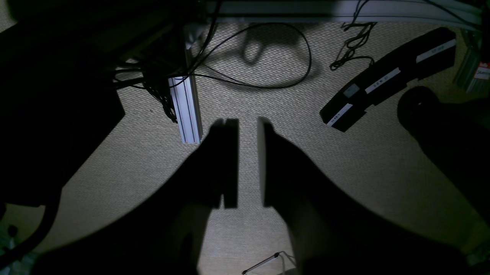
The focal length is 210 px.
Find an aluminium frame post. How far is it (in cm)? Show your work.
Pixel: (188, 110)
Edge pixels: (175, 112), (198, 108)
Apparent size = sqrt((198 - 175)^2 + (112 - 108)^2) = 23 px
Real size: about 7.7 cm
Distance = focal length * real size / apparent size = 210 * 7.7 / 23 = 70.3 cm
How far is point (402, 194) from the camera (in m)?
0.948
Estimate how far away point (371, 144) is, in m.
0.771
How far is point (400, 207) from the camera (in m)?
1.009
